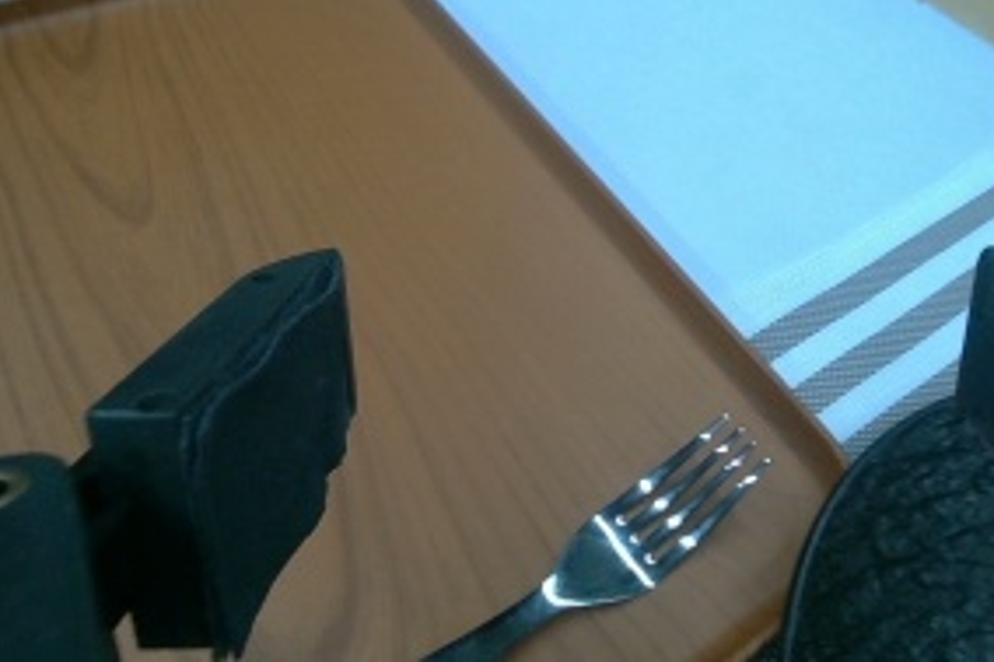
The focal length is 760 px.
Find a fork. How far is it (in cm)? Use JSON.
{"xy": [642, 534], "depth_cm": 21.2}
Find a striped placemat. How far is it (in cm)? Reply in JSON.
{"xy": [852, 320], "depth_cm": 26.9}
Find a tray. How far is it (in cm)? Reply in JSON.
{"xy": [148, 127], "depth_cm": 30.6}
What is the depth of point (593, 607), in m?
0.200
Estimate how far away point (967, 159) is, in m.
0.328
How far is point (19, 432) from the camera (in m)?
0.222
